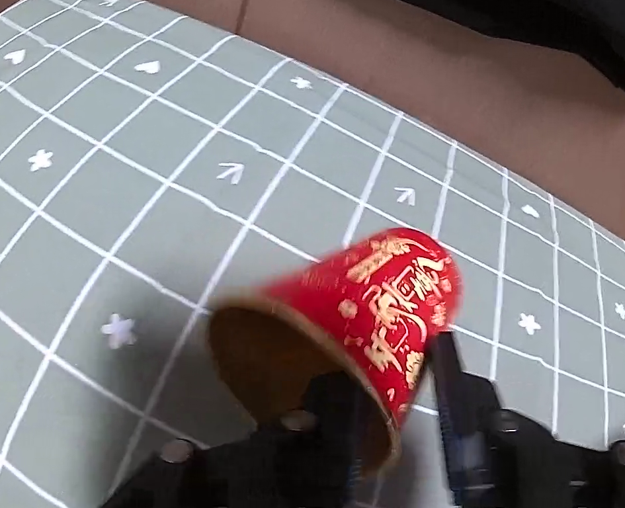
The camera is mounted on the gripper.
Which is nearer in depth, the spot at (438,488) or the spot at (616,397)?
A: the spot at (438,488)
B: the spot at (616,397)
A: the spot at (438,488)
What is the direct line distance between the spot at (455,454) and the spot at (476,460)?
0.2 in
i need the depth for the spot at (476,460)
A: 5.6 in
B: 2.8 in
C: 11.3 in
B: 2.8 in
Taking depth into account, what's the distance between the spot at (455,240) and the spot at (616,397)?
A: 6.0 in
B: 2.7 in
A: 6.0 in
Would the spot at (455,240) be farther from the viewpoint than the spot at (327,460)?
A: Yes
B: No
A: Yes
